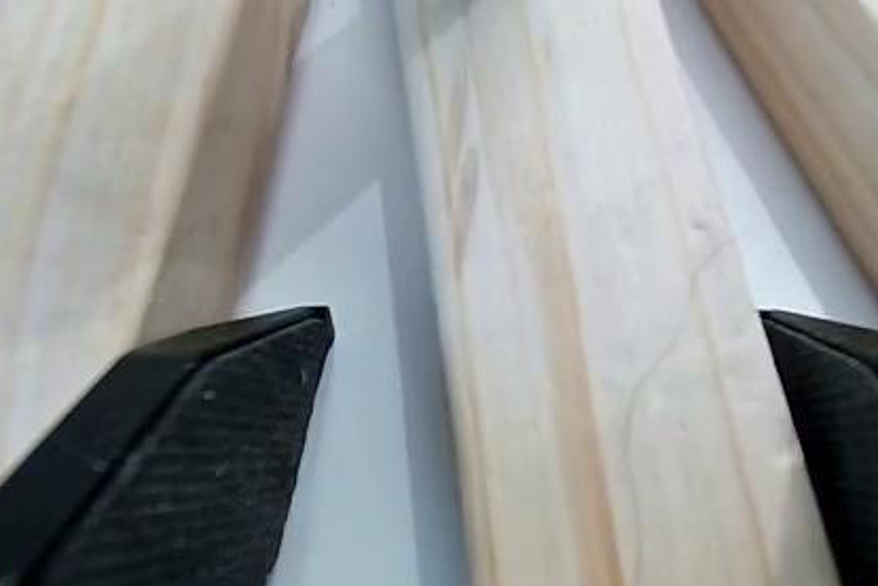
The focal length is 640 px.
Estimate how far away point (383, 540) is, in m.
0.090
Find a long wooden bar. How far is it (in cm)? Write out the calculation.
Location: (584, 322)
Edge pixels: (433, 261), (726, 221)
Size in pixels = sqrt((726 - 433)^2 + (261 - 221)^2) = 296 px
True size ≈ 3.7 cm
Depth = focal length * true size / size in pixels = 640 * 3.7 / 296 = 8.0 cm
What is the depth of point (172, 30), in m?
0.104
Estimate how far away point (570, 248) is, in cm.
8.1
